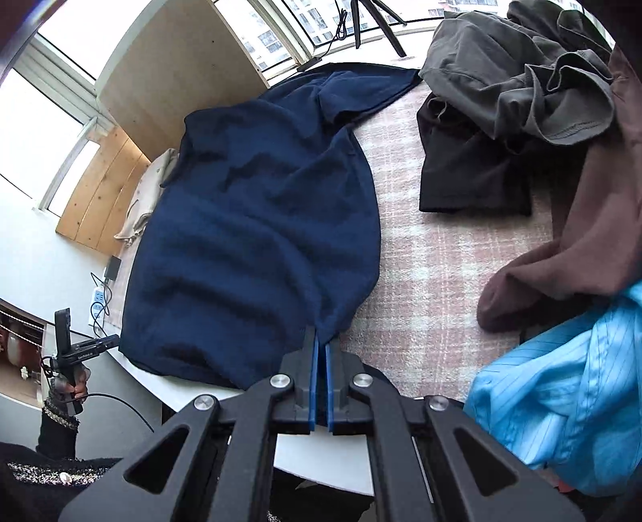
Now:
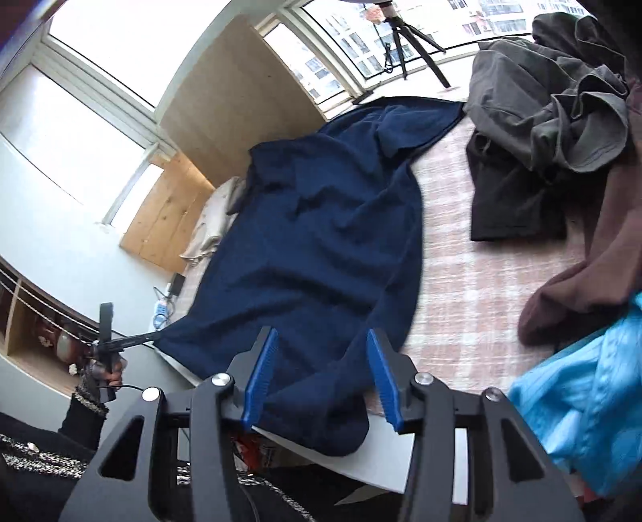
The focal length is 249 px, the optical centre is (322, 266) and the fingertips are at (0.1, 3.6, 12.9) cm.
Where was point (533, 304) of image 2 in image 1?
[497, 287]
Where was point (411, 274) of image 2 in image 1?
[351, 247]
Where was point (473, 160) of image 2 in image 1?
[425, 126]
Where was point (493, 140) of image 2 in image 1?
[451, 105]
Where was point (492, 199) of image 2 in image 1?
[445, 167]
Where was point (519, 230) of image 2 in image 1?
[477, 202]
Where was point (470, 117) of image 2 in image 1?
[425, 82]
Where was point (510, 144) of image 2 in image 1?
[471, 109]
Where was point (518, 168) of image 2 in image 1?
[478, 135]
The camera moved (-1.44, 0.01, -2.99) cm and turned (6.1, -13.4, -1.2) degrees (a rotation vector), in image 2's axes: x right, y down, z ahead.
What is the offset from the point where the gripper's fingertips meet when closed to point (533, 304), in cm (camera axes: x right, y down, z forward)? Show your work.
Same point in image 1: (497, 287)
Lens distortion: too large to triangulate
Depth ~ 12.5 cm
Right of the camera ~ 14.9 cm
Down from the camera ~ 2.7 cm
From the fingertips = (right, down, depth) - fingertips = (14.9, 2.7, 12.5) - (0.1, 3.6, 12.9) = (14.8, -0.9, -0.4) cm
If I closed now, would that point be between the fingertips? no
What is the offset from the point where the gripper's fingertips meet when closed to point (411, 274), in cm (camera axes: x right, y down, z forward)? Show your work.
Same point in image 1: (351, 247)
Lens distortion: small
With the camera's turn undone = (351, 247) rotated by (-6.1, 13.4, 1.2) degrees = (413, 275)
Shift in x = 413 - 411 = 2 px, too small to triangulate
Depth ~ 22.2 cm
Right of the camera ~ 8.4 cm
Down from the camera ~ 0.7 cm
From the fingertips = (right, down, depth) - fingertips = (8.4, 0.7, 22.2) - (0.1, 3.6, 12.9) = (8.3, -2.9, 9.3) cm
If I closed now, would that point be between the fingertips? no
